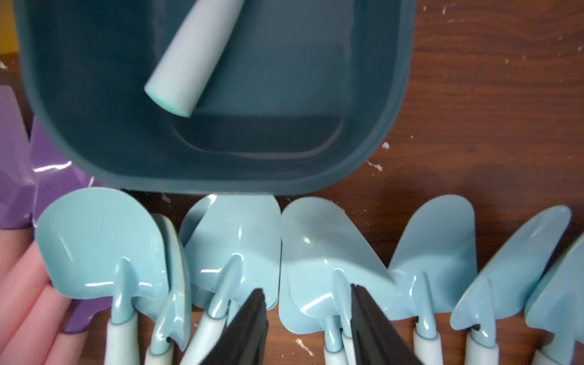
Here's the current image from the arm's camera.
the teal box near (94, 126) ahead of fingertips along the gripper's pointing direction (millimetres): 56
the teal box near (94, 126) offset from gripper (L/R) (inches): left: 5
